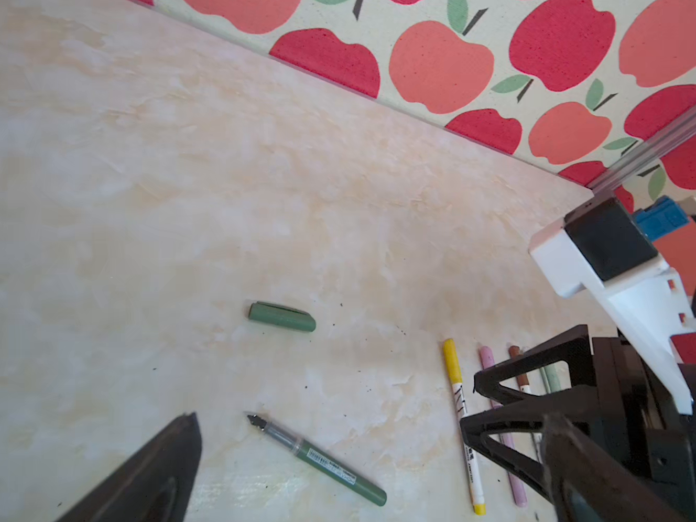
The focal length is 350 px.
Q: If the yellow cap at column 448, row 345 drifted to the right in the image and the stubby dark green plastic cap at column 273, row 314 didn't move, would the two get closer horizontally?
A: no
Q: If every pixel's x is replaced by image width minus x, does the yellow cap at column 448, row 345 then sit to the left or right of the stubby dark green plastic cap at column 273, row 314?
A: left
